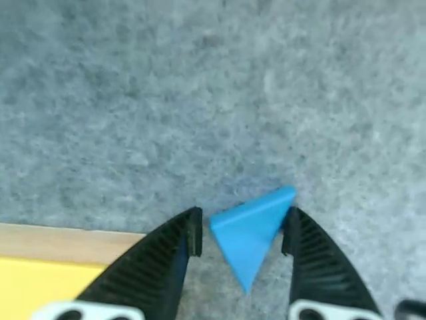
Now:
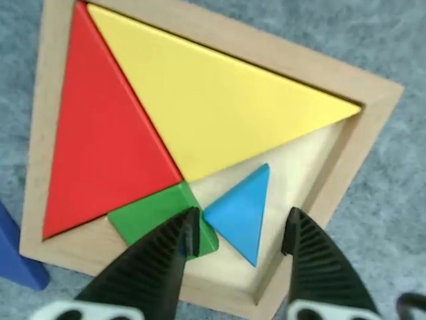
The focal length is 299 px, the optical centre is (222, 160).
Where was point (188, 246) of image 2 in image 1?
on the gripper
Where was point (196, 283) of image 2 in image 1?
out of view
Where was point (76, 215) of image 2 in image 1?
out of view
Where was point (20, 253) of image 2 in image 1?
out of view
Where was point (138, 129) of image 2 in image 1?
out of view
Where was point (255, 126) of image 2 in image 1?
[62, 296]
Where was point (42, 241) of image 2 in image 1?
out of view
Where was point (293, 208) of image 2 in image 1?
on the gripper
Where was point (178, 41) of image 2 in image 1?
out of view
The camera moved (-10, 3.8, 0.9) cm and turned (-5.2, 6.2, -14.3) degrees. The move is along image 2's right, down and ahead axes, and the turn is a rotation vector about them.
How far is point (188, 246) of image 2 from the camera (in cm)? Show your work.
Match in image 1: it moves with the camera, so can't triangulate
Depth by eye ≈ 11.0 cm
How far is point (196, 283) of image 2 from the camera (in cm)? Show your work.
Match in image 1: out of view, so can't triangulate
Depth by eye ≈ 14.4 cm
